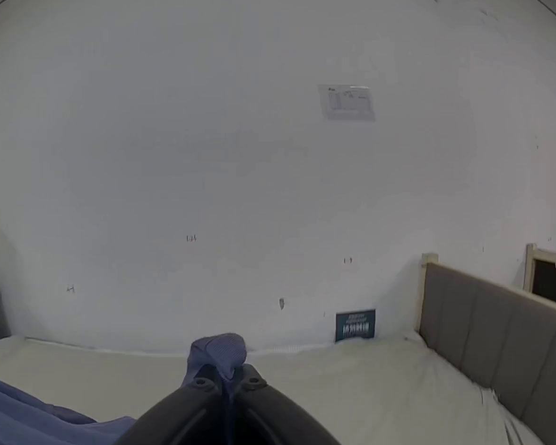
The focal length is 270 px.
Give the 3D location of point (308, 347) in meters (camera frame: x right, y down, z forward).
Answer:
(0.136, 0.485, 0.978)

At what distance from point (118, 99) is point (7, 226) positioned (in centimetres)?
95.1

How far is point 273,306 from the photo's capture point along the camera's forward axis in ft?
3.403

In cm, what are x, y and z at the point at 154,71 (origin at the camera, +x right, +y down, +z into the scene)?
(-50.6, -69.0, 98.9)

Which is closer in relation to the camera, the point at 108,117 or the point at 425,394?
the point at 425,394

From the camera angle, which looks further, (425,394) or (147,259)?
(147,259)

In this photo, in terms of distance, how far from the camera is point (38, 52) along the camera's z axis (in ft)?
3.082

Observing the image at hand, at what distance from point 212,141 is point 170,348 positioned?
0.895 meters

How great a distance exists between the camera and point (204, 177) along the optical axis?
1.012 meters

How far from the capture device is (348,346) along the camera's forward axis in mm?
959

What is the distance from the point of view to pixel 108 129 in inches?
38.66

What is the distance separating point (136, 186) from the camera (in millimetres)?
995

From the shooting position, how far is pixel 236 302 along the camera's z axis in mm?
1027

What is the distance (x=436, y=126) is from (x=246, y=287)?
1.112 metres

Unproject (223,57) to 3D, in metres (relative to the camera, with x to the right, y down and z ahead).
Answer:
(-0.201, -0.713, 1.006)

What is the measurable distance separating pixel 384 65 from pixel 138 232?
4.295 ft

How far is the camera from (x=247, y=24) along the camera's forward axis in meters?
1.008

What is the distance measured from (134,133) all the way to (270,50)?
679 millimetres

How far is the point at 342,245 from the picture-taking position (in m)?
1.049

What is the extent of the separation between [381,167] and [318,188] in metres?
0.289

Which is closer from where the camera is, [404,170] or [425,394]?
[425,394]
